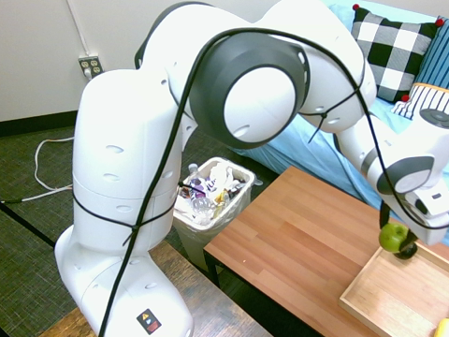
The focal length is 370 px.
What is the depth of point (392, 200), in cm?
81.7
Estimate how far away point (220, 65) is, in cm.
31.6
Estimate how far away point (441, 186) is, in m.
0.719
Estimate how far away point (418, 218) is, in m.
0.752
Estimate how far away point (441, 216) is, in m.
0.712
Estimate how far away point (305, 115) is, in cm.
48.3
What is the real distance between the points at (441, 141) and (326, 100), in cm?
30.0
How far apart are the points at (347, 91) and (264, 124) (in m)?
0.153
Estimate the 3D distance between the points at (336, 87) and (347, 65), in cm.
2.6
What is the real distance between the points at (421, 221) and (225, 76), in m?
0.583
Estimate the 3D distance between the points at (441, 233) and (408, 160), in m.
0.206
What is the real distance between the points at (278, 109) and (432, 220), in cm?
50.5
